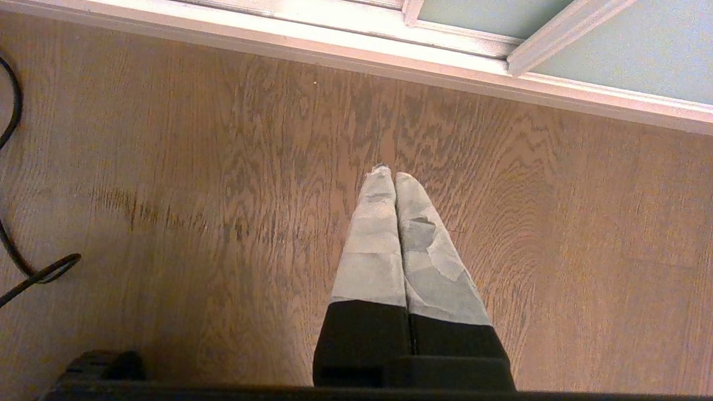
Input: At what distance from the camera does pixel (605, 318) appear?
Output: 63.9cm.
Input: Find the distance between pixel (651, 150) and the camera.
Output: 63.5cm.
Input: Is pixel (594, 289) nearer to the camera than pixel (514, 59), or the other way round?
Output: Pixel (514, 59).
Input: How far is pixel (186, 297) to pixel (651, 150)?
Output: 85.1cm.
